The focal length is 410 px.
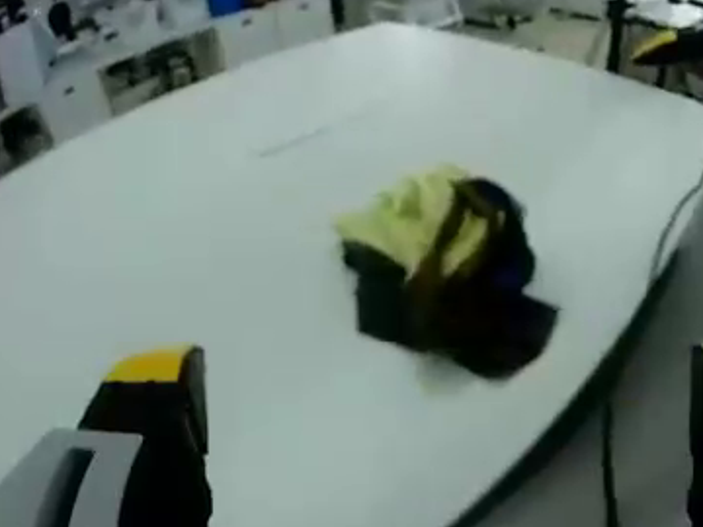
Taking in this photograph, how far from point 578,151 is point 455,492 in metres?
0.51

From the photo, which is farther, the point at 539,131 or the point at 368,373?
the point at 539,131

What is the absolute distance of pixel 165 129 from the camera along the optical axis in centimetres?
84.4

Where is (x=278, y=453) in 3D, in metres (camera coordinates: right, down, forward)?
(-0.066, 0.156, 0.311)

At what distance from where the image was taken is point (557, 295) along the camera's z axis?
1.202ft

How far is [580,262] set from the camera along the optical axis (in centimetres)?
38.8

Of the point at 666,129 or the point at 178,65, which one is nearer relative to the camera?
the point at 666,129

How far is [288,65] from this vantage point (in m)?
1.05

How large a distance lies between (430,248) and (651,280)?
241 mm

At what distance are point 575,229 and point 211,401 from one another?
422 mm

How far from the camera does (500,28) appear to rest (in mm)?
3608

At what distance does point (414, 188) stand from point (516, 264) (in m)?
0.15

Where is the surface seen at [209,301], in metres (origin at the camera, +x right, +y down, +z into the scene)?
(-0.159, 0.047, 0.446)

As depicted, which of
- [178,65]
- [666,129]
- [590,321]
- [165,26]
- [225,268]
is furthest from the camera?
[178,65]

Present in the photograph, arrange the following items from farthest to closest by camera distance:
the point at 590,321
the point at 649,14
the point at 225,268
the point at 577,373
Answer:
the point at 649,14 > the point at 225,268 > the point at 590,321 > the point at 577,373

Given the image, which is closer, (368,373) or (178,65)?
(368,373)

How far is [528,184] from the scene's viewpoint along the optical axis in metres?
0.50

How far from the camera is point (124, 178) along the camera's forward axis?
2.314ft

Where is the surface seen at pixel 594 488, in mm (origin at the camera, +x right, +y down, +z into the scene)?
(159, 177, 233)

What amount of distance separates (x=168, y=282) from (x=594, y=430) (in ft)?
1.54

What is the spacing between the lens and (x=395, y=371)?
1.147ft

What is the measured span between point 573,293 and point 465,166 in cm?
26.1

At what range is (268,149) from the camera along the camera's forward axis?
2.250ft
